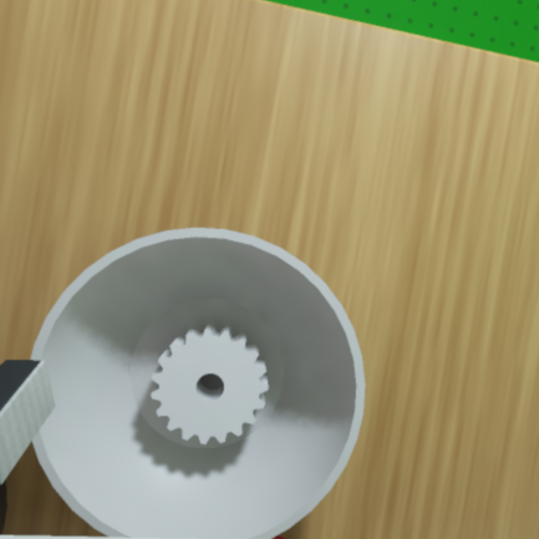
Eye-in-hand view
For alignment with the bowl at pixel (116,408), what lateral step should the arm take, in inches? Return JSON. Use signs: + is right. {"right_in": -3.2}
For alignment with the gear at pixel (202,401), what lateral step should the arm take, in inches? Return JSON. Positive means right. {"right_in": -1.9}
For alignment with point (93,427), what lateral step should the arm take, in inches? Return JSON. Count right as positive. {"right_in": -3.4}
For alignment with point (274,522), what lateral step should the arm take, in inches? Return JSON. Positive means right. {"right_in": -0.9}
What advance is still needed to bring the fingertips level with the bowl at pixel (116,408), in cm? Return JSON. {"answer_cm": 9.2}
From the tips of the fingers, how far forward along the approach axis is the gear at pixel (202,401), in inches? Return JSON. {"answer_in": 3.4}
